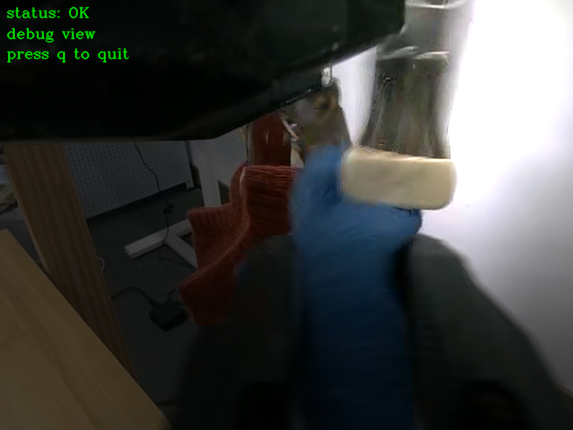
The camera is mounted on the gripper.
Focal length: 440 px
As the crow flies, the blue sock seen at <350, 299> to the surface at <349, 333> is 0.006 m.
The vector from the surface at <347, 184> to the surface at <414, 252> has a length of 0.019 m.
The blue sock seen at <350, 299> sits 0.084 m from the camera.
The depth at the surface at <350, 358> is 0.084 m.
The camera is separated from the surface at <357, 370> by 0.084 m.
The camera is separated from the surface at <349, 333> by 0.084 m.
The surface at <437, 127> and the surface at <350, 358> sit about 0.050 m from each other.
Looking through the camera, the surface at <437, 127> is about 0.091 m away.
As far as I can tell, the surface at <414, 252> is 0.086 m from the camera.
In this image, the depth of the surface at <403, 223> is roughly 0.088 m.
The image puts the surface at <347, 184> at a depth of 0.087 m.
